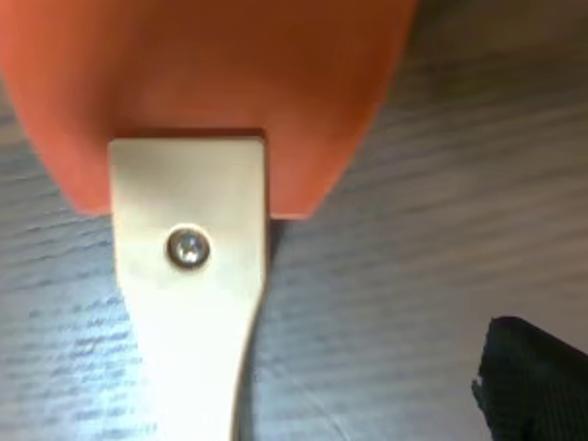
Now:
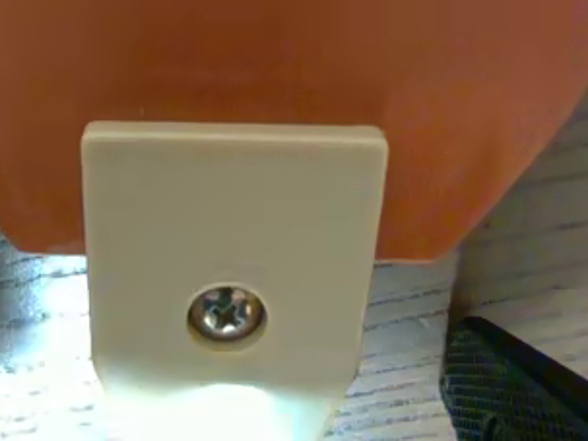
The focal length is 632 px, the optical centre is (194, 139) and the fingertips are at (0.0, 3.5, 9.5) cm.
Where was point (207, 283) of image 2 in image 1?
[176, 225]
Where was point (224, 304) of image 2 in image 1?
[186, 240]
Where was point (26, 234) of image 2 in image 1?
[83, 200]
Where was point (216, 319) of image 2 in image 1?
[183, 251]
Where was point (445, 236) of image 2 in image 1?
[308, 201]
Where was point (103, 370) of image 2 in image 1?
[123, 284]
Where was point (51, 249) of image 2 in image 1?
[96, 208]
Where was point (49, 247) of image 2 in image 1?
[95, 207]
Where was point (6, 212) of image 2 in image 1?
[73, 188]
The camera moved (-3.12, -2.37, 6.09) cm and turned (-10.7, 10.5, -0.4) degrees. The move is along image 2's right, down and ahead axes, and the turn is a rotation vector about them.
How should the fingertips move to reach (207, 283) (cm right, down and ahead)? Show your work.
Same point in image 1: (176, 225)
Lens distortion: small
Without the rotation = (176, 225) rotated by (10.7, -10.5, 0.4) degrees = (58, 106)
Parallax in y = 106 − 283 = -177 px
Pixels from centre = 106 − 139 = -33 px
Depth = (focal length × move down − pixels from centre × move ahead) ÷ parallax = (632 × (-2.37) − (-33) × 6.09) ÷ (-177) = (-1497.84 − (-200.97)) ÷ (-177) = -1296.87 ÷ (-177) = 7.3 cm
Right of the camera = (x − centre x) × depth ÷ focal length = (207 − 194) × 7.3 ÷ 632 = 0.2 cm
Down from the camera = (y − centre y) × depth ÷ focal length = (283 − 139) × 7.3 ÷ 632 = 1.7 cm
Offset = (right, down, depth) − fingertips = (0.2, 1.7, 7.3) − (0.0, 3.5, 9.5) = (0.2, -1.8, -2.2) cm
Between the fingers? no
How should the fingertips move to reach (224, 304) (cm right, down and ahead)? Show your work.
Same point in image 1: (186, 240)
Lens distortion: small
Without the rotation = (186, 240) rotated by (10.7, -10.5, 0.4) degrees = (69, 121)
Parallax in y = 121 − 304 = -183 px
Pixels from centre = 121 − 139 = -18 px
Depth = (focal length × move down − pixels from centre × move ahead) ÷ parallax = (632 × (-2.37) − (-18) × 6.09) ÷ (-183) = (-1497.84 − (-109.62)) ÷ (-183) = -1388.22 ÷ (-183) = 7.6 cm
Right of the camera = (x − centre x) × depth ÷ focal length = (224 − 194) × 7.6 ÷ 632 = 0.4 cm
Down from the camera = (y − centre y) × depth ÷ focal length = (304 − 139) × 7.6 ÷ 632 = 2.0 cm
Offset = (right, down, depth) − fingertips = (0.4, 2.0, 7.6) − (0.0, 3.5, 9.5) = (0.4, -1.5, -1.9) cm
Between the fingers? no
